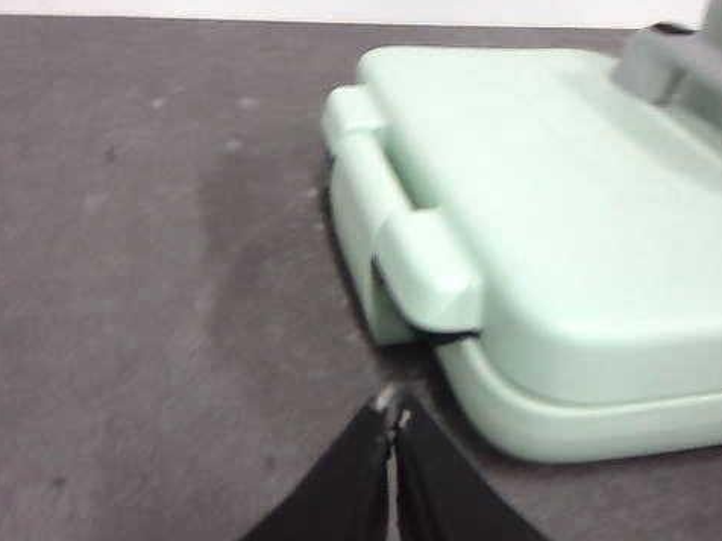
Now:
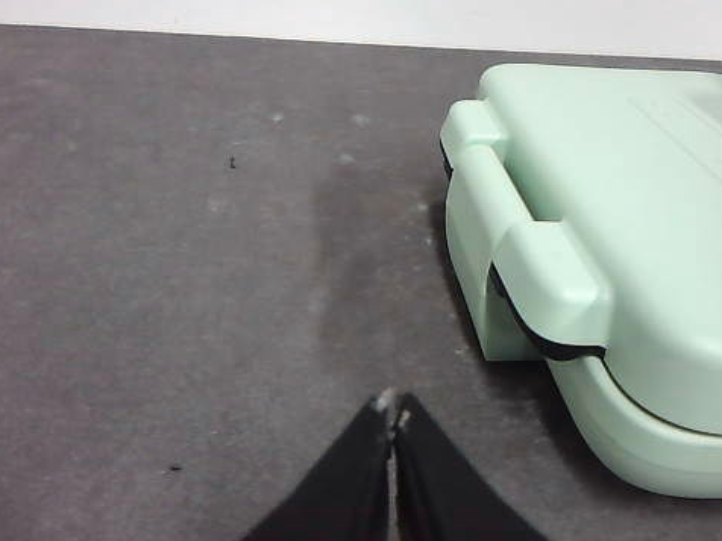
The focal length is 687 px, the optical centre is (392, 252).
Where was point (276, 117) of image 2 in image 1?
[157, 103]
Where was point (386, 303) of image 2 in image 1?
[276, 295]
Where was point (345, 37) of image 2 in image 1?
[228, 15]
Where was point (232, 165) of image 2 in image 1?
[111, 158]
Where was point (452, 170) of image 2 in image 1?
[333, 158]
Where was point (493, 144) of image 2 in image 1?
[372, 132]
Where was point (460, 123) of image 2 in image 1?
[338, 111]
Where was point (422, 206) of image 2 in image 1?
[312, 192]
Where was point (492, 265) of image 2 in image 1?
[373, 255]
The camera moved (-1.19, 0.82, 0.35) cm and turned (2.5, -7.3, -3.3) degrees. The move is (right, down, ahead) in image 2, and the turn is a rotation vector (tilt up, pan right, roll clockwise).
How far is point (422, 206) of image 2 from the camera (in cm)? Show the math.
Match in image 1: (312, 192)
Lens distortion: small
With the camera's turn undone = (312, 192) rotated by (-2.5, 7.3, 3.3) degrees = (403, 220)
Disparity in x = 403 - 422 = -19 px
Pixels from centre = 403 - 392 = 11 px
Depth = (focal length * move right - pixels from centre * move ahead) / disparity = (687 * (-1.19) - 11 * 0.35) / (-19) = (-817.53 - 3.85) / (-19) = -821.38 / (-19) = 43.2 cm
